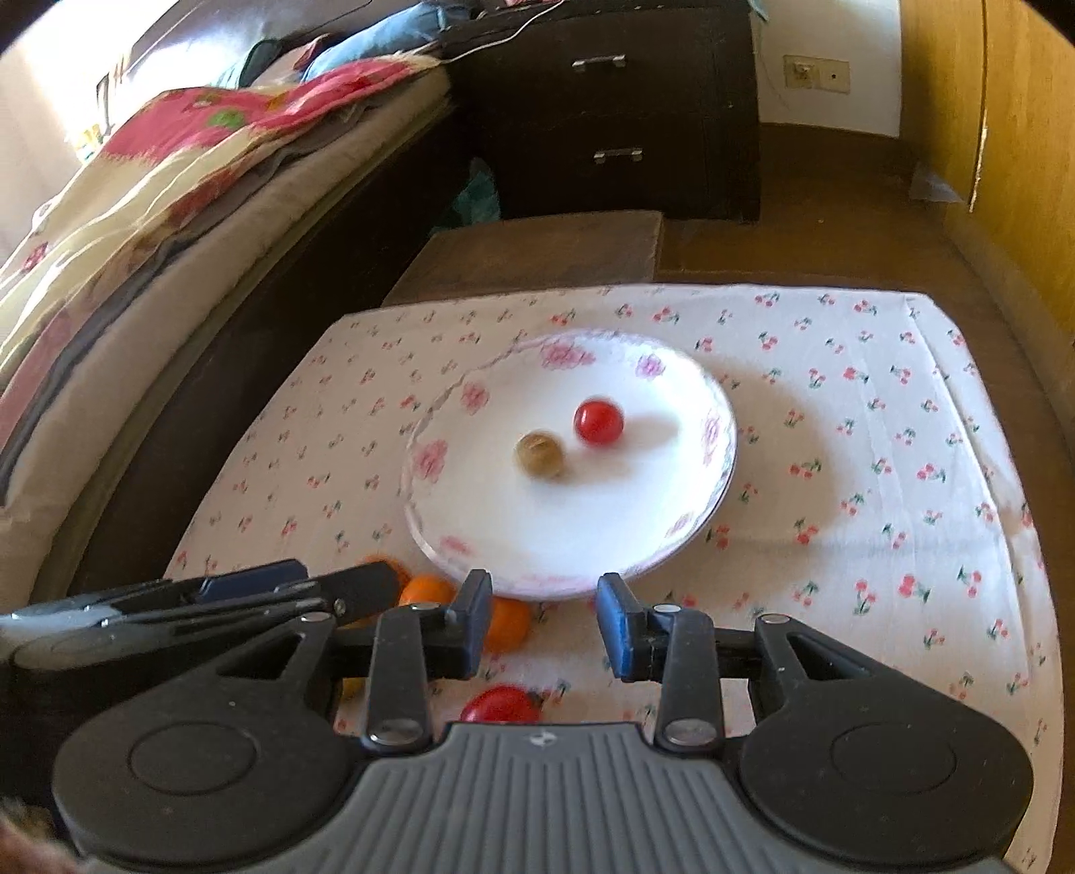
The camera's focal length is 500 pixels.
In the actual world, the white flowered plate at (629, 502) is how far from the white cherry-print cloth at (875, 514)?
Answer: 136 millimeters.
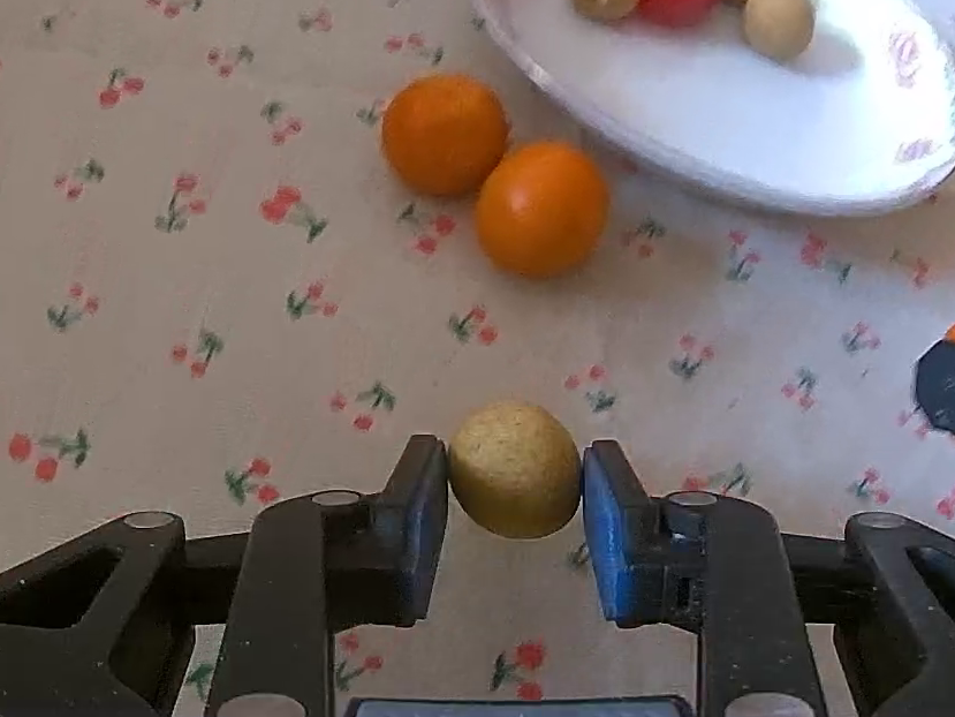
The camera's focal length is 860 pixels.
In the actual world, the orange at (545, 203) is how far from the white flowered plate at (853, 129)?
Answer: 138 millimeters.
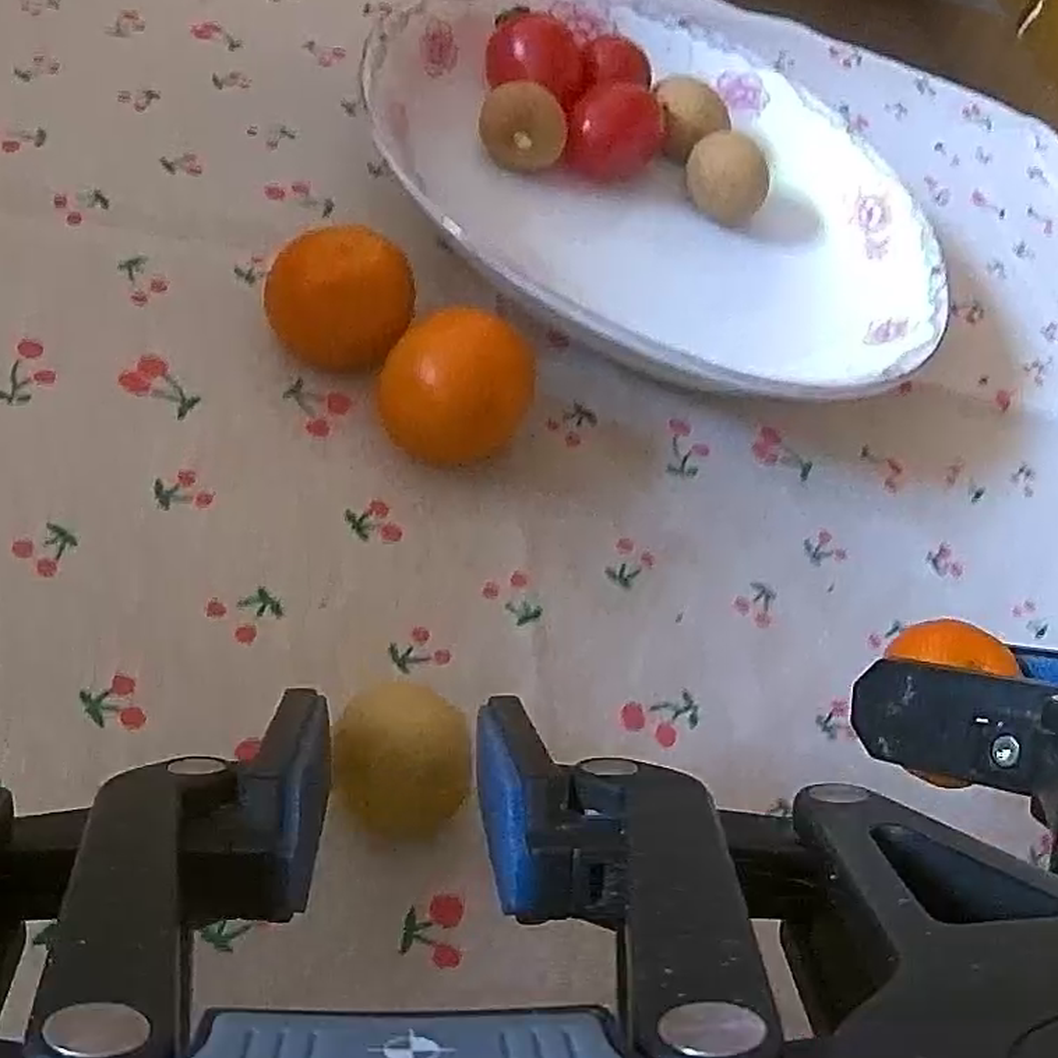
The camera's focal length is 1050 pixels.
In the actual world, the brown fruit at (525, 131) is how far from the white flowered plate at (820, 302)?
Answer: 102 millimeters.
